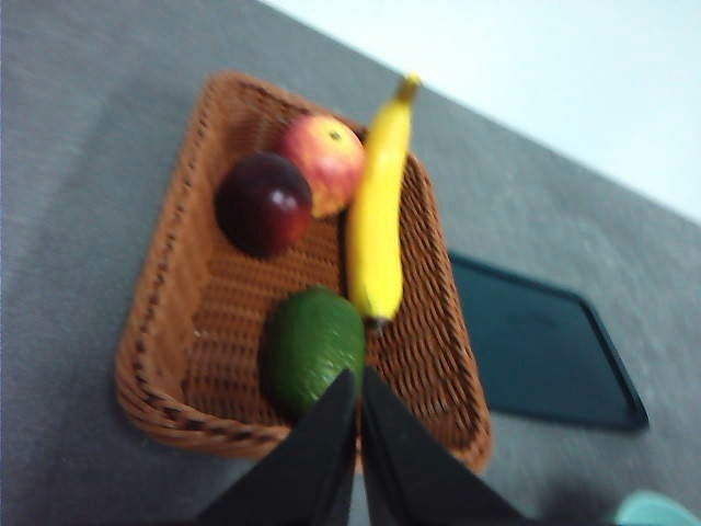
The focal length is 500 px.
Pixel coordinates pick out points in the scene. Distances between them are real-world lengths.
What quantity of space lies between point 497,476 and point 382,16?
1.874ft

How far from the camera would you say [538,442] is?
382 millimetres

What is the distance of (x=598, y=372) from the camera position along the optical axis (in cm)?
48.5

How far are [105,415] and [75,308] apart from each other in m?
0.063

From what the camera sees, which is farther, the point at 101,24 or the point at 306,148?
the point at 101,24

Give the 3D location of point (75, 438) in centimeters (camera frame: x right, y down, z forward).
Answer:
(-13.2, 8.1, 23.2)

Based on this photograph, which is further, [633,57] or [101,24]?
[633,57]

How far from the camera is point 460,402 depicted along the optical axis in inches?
11.55

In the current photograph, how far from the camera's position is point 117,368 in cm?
20.0

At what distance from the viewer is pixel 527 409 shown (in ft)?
1.307

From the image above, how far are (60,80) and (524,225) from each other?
490 millimetres

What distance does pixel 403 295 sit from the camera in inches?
14.33

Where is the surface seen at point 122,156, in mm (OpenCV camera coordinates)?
(-167, -76, 353)

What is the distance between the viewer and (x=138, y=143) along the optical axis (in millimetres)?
369

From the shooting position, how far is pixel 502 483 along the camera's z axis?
1.114ft

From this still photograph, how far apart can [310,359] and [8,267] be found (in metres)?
0.168

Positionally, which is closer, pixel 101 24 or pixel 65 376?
pixel 65 376
